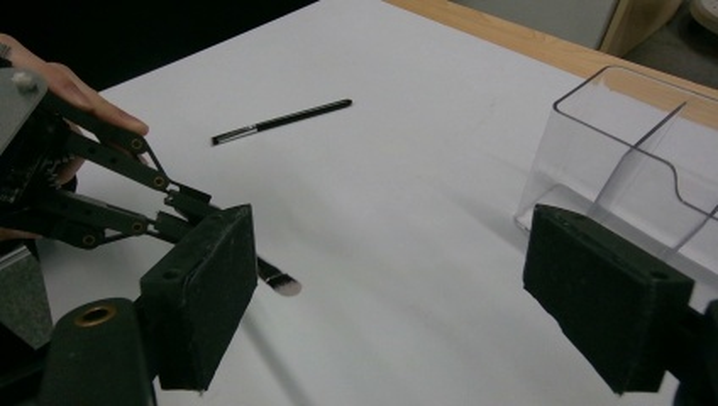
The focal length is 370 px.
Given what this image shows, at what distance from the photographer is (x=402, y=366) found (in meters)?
0.214

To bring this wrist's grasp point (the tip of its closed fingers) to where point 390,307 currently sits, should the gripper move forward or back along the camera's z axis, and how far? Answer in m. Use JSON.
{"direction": "forward", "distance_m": 0.126}

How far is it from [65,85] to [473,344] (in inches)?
10.01

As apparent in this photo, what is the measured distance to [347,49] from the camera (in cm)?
46.0

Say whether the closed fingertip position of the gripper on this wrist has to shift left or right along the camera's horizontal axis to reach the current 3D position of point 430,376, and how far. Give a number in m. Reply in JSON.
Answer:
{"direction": "right", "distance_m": 0.033}

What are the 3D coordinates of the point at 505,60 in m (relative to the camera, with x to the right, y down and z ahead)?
(0.166, -0.162, 0.410)

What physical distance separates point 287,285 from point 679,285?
0.223 metres

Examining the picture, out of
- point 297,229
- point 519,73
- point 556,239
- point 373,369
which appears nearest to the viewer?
point 556,239

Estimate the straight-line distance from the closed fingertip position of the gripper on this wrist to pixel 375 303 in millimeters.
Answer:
141

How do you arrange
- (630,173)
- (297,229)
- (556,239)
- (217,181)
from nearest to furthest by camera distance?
(556,239), (630,173), (297,229), (217,181)

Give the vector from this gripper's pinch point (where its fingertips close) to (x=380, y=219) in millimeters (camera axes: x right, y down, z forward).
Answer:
(9, 4, 173)

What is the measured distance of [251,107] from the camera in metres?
0.399

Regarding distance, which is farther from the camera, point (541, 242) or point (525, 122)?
point (525, 122)

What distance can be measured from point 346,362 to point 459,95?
283mm

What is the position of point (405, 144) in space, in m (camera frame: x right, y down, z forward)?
(0.044, -0.054, 0.336)

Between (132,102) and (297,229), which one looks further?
(132,102)

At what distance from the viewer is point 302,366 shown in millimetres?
220

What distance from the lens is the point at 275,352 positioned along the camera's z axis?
0.227 m

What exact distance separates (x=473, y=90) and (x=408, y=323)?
260 millimetres

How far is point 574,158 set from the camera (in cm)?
20.0

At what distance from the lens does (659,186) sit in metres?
0.170

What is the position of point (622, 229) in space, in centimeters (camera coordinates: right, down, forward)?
(14.5, 1.4, 19.9)

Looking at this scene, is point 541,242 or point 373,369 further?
point 373,369

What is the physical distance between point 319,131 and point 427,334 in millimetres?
220

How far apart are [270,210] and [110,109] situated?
0.455ft

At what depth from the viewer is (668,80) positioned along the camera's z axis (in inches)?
15.15

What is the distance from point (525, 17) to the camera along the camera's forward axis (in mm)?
1411
